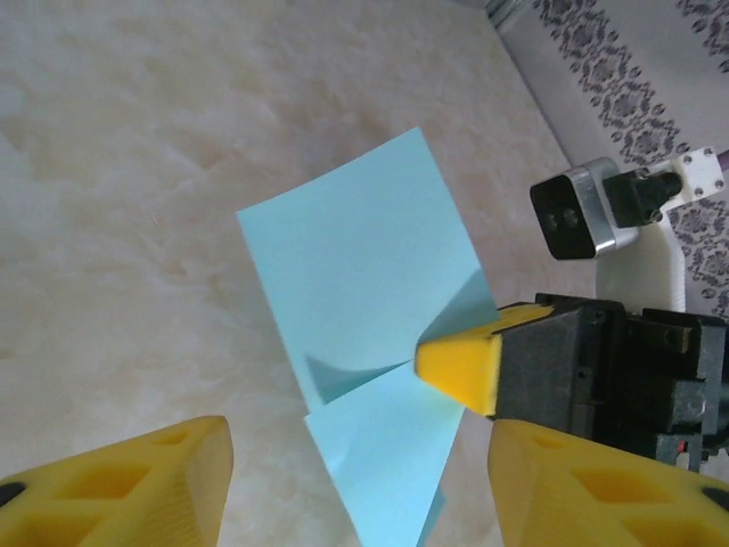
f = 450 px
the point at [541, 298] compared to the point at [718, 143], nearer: point at [541, 298]
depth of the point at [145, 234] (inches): 10
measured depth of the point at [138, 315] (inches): 9
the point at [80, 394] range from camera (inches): 8
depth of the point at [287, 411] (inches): 10
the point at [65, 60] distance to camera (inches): 10
